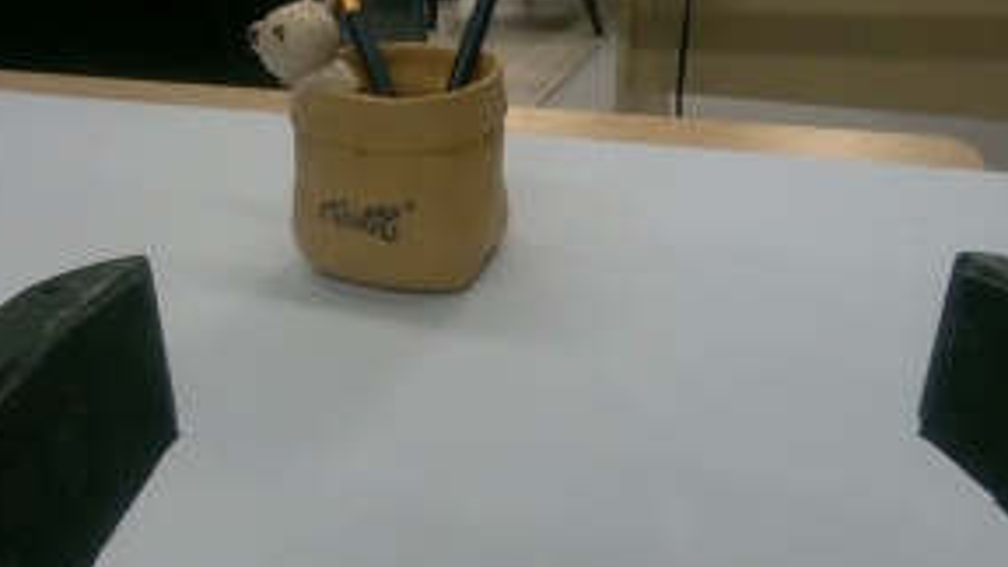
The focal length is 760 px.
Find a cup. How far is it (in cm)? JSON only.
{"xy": [397, 187], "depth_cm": 26.4}
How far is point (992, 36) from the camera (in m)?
1.291
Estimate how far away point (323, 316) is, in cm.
28.2
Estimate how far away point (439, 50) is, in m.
0.300
